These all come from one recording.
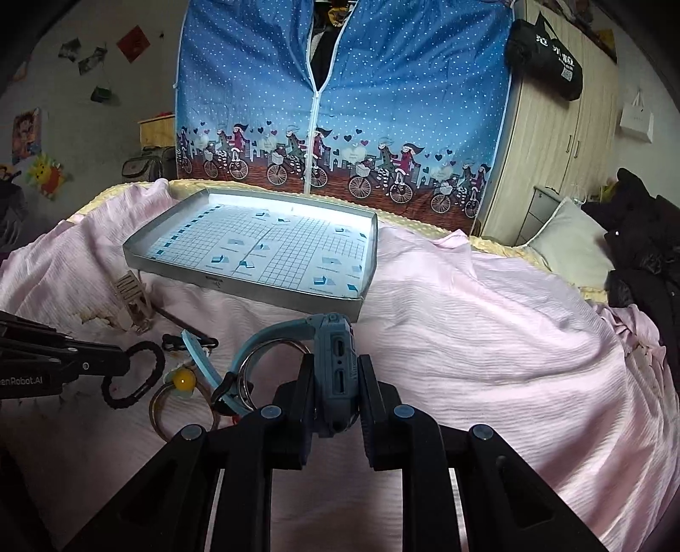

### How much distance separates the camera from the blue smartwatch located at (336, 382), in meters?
0.100 m

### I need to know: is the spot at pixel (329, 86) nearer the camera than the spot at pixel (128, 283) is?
no

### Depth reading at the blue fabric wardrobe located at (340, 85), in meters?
0.780 m

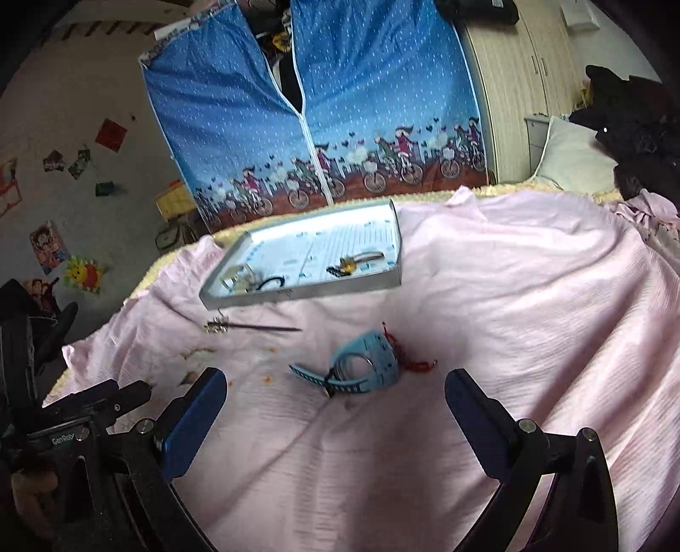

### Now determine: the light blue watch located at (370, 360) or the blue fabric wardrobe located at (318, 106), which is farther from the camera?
the blue fabric wardrobe

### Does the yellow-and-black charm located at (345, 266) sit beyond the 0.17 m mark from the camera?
yes

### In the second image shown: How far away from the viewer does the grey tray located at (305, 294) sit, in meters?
0.373 m

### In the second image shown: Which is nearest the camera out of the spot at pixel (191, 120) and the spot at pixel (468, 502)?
the spot at pixel (468, 502)

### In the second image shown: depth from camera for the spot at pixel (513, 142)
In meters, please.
0.871 m

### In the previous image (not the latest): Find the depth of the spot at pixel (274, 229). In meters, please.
0.410 m

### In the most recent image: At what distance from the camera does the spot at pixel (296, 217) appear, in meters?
0.569 m

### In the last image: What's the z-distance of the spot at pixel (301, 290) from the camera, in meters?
0.370 m

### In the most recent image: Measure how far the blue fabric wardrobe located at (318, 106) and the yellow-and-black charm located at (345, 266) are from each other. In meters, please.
0.911 m

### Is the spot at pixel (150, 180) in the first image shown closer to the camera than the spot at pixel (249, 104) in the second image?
no

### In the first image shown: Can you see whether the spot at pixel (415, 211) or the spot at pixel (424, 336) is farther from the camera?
the spot at pixel (415, 211)

